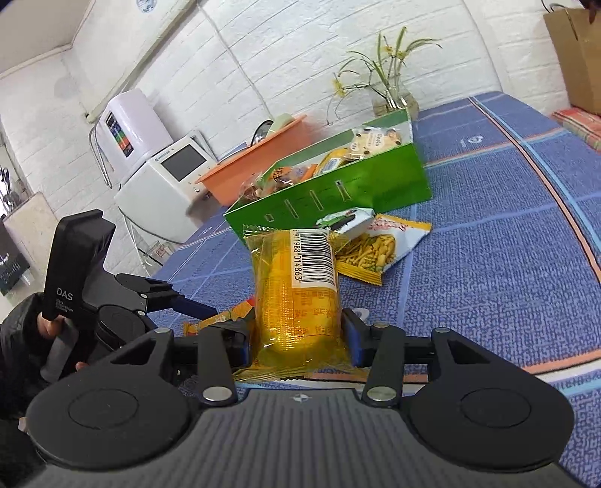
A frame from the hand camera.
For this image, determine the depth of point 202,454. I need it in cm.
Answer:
3.7cm
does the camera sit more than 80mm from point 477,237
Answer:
Yes
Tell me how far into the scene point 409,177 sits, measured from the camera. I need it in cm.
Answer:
27.7cm
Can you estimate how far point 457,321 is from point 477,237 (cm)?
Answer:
8.5cm
